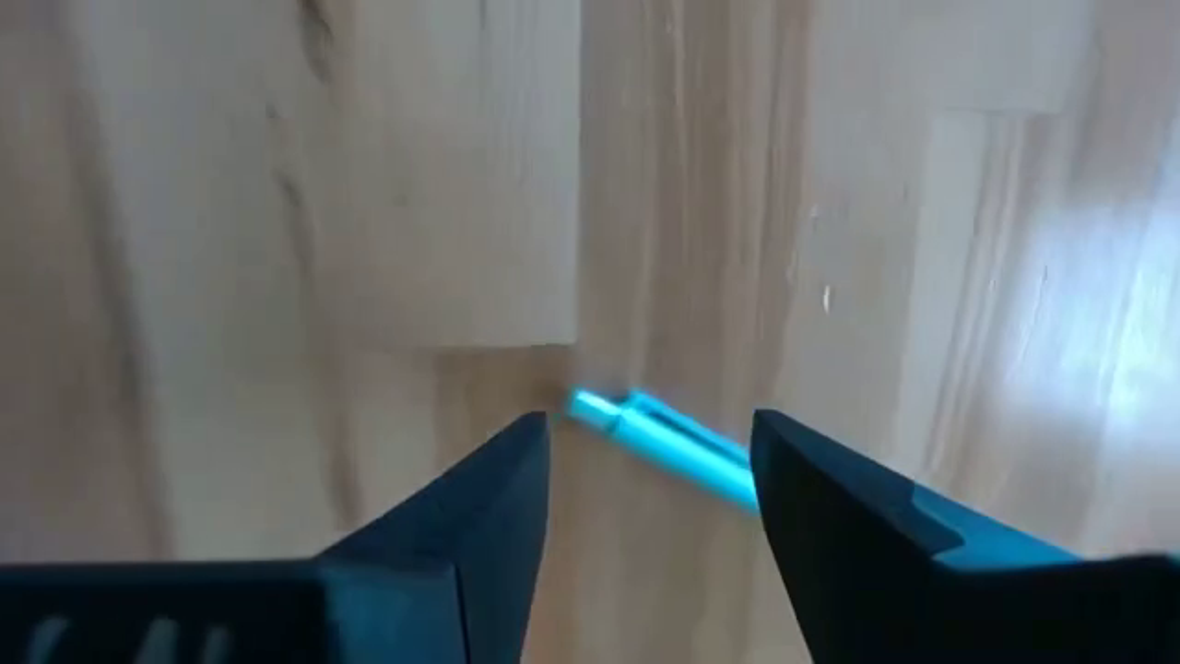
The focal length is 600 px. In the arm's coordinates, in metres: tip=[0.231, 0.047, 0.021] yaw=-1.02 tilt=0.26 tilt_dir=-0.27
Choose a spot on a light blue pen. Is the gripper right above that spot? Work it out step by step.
Light blue pen: at (666, 436)
Where the gripper would land: (620, 387)
Gap right in the picture ~ 0.011 m
Gap up in the picture ~ -0.013 m
Picture right, in the arm's axes = (cos(yaw), sin(yaw)) = (cos(-1.02), sin(-1.02)) = (0.523, -0.852)
Picture up, in the arm's axes = (-sin(yaw), cos(yaw)) = (0.852, 0.523)
Move = gap right * picture right + gap up * picture up = 0.011 * (0.523, -0.852) + (-0.013) * (0.852, 0.523) = (-0.005, -0.016) m
Goal = tip + move = (0.231, 0.047) + (-0.005, -0.016) = (0.226, 0.031) m
Length of the move = sqrt((-0.005)**2 + (-0.016)**2) = 0.017 m
Lined up (within 0.02 m)? 0.017 < 0.02, so yes
